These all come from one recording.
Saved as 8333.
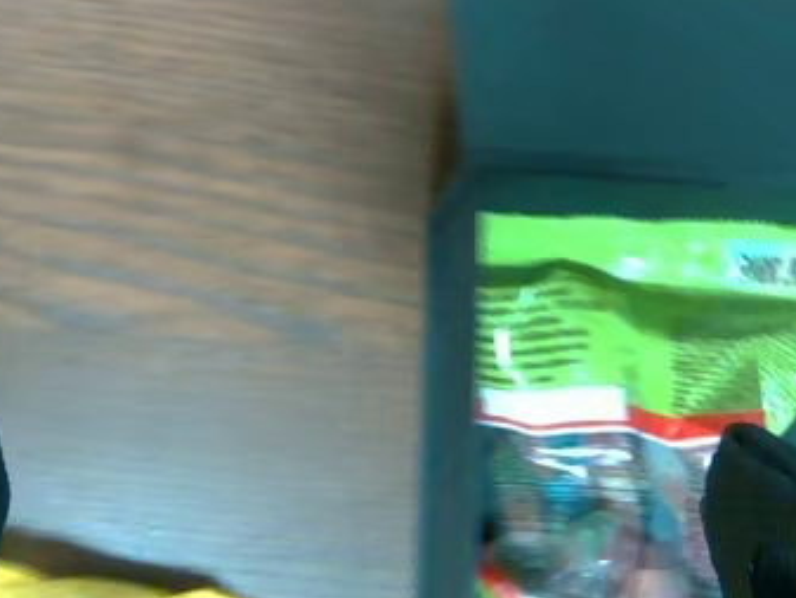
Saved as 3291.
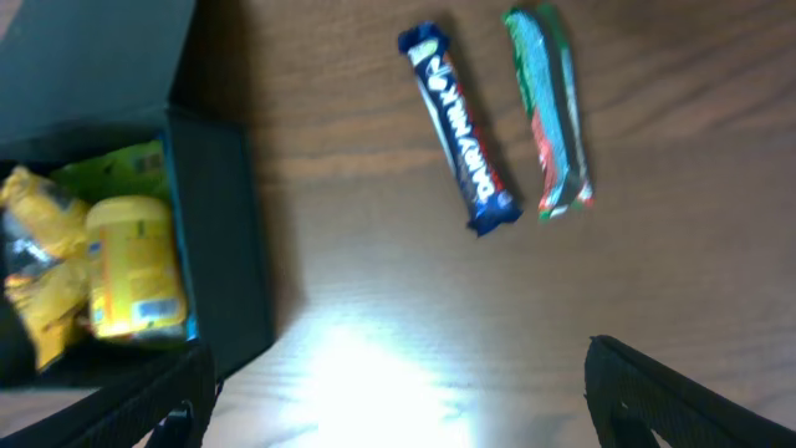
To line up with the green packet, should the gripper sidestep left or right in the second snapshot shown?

Right.

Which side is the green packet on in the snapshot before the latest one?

Right.

